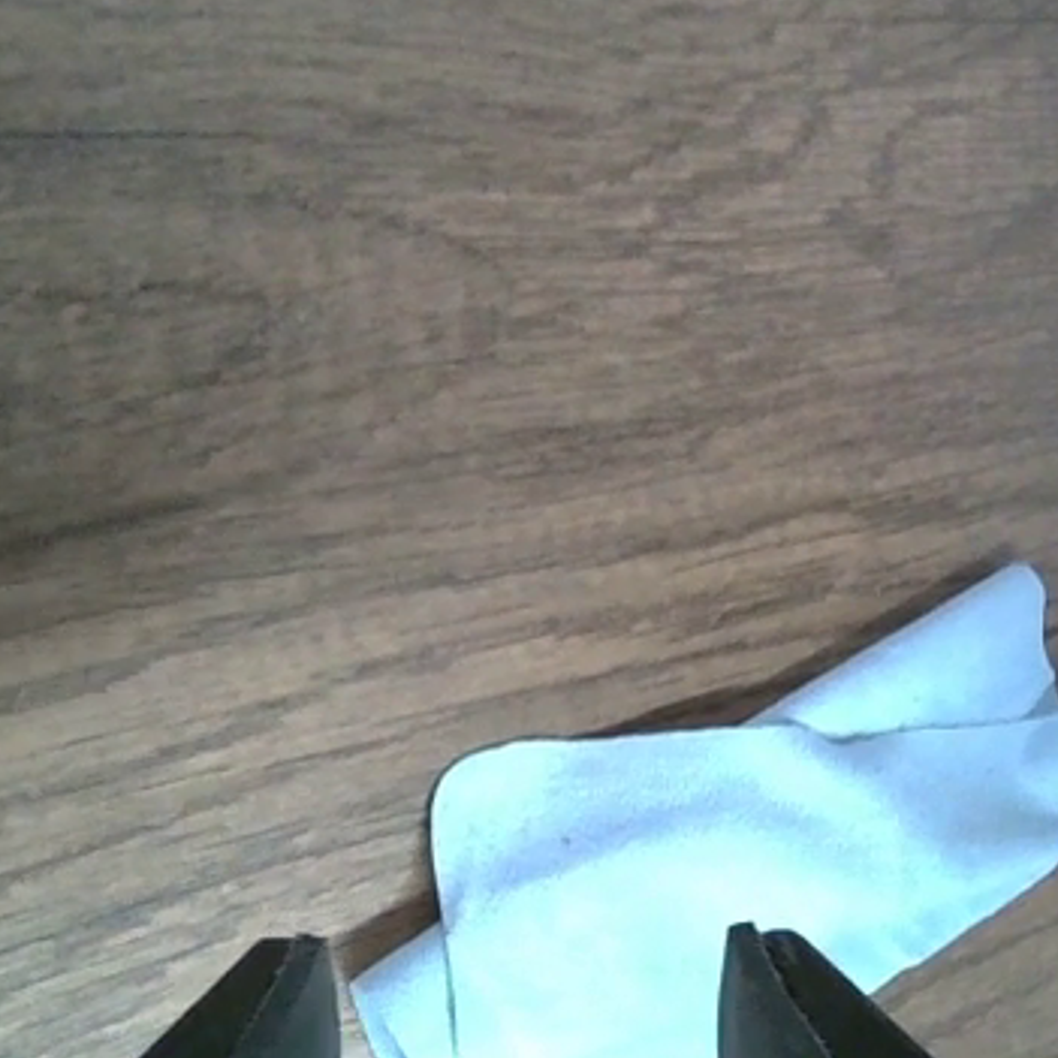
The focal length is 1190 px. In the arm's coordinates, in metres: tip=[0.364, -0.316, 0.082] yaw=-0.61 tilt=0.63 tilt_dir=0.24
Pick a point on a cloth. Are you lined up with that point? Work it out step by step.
Cloth: at (896, 800)
Where the gripper would land if it went straight down: (302, 841)
Offset right in the image: about 0.097 m
Offset up in the image: about -0.001 m
Image right, in the arm's axes = (cos(yaw), sin(yaw)) = (cos(-0.61), sin(-0.61)) = (0.820, -0.573)
Image up, in the arm's axes = (-sin(yaw), cos(yaw)) = (0.573, 0.820)
Move = offset right * image right + offset up * image up = 0.097 * (0.820, -0.573) + (-0.001) * (0.573, 0.820) = (0.079, -0.056) m
Goal = tip + move = (0.364, -0.316) + (0.079, -0.056) = (0.443, -0.372) m
Length of the move = sqrt(0.079^2 + (-0.056)^2) = 0.097 m
Lined up (within 0.02 m)? 0.097 >= 0.02, so no
